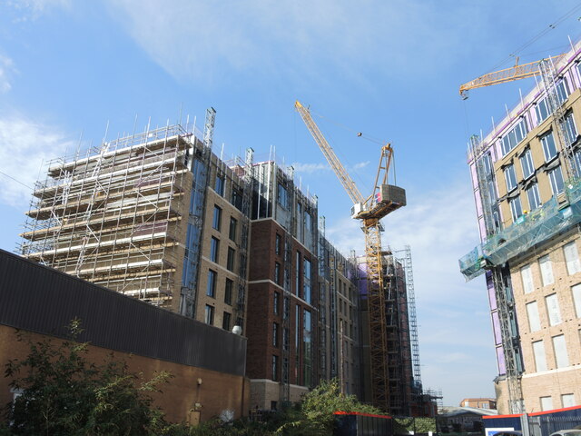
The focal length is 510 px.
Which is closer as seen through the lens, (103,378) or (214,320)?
(103,378)

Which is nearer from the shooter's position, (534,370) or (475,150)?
(534,370)

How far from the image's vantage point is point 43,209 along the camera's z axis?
45250mm

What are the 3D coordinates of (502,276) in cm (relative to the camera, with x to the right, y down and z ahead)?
(2043, 564, 4900)

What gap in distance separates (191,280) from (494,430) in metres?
24.1

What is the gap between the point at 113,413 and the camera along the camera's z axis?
15125mm

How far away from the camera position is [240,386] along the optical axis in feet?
105

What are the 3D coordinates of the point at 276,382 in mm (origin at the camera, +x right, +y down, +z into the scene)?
(-1292, 15123, 46656)

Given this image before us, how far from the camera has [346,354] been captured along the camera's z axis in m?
75.1

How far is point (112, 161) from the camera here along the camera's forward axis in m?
45.4

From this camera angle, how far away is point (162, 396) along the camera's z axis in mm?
24391

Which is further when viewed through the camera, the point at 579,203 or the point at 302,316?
the point at 302,316

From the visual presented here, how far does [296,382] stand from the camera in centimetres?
5069

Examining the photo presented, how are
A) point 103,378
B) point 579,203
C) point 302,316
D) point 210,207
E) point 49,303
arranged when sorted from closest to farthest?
1. point 103,378
2. point 49,303
3. point 579,203
4. point 210,207
5. point 302,316

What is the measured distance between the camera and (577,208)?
38.0m

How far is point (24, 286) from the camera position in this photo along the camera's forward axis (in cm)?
1875

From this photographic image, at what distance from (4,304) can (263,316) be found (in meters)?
31.3

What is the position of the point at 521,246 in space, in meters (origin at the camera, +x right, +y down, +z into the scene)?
(20.40, 2.52, 44.88)

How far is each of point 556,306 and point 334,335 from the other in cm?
3332

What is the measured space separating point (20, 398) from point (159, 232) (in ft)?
80.5

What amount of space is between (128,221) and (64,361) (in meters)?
27.0

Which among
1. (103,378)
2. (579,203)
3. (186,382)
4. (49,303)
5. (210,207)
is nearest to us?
(103,378)

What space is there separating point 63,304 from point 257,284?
29702mm
